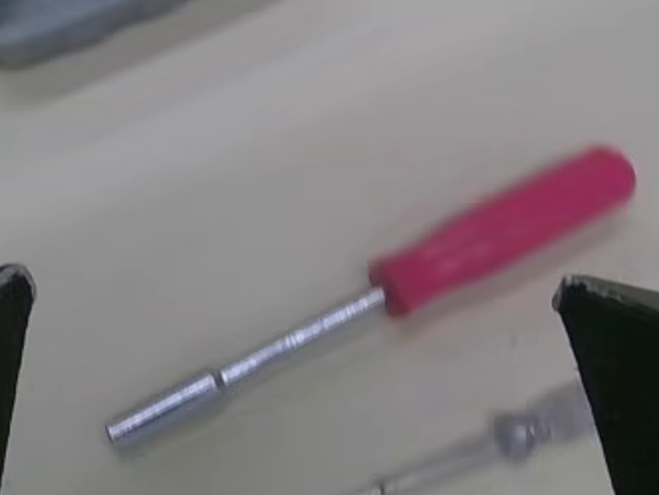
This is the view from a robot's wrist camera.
> I'd like the distance from the camera to the spot at (x=467, y=408). I need it in millimetres.
237mm
> camera to the spot at (x=270, y=293) distance pls
I need it in millimetres.
235mm
> Please verify whether the lens is less than 610mm from the spot at (x=354, y=148).
yes
